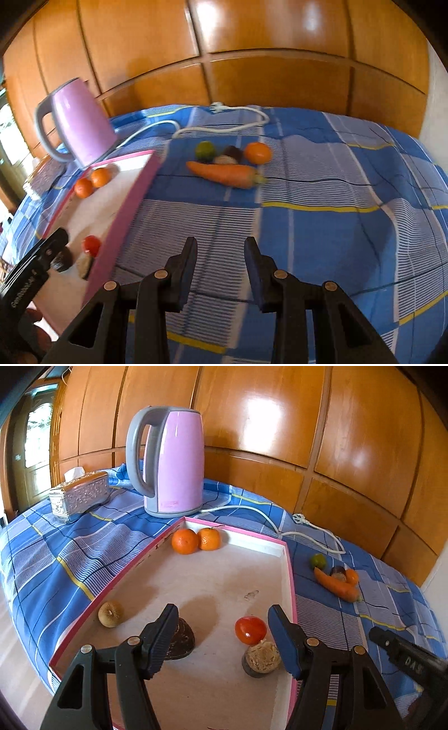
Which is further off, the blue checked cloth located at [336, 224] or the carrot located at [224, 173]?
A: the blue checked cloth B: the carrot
B
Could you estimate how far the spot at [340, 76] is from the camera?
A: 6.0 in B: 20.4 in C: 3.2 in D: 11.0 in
D
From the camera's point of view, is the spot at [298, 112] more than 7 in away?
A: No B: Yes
B
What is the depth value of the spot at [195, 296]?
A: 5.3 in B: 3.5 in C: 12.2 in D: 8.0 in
A
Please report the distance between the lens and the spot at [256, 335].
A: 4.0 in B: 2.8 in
A
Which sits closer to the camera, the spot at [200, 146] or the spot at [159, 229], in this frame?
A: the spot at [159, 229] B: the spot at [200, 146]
A
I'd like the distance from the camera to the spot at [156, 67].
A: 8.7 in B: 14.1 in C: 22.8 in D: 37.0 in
B
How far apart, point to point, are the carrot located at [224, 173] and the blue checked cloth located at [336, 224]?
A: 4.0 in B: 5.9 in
B
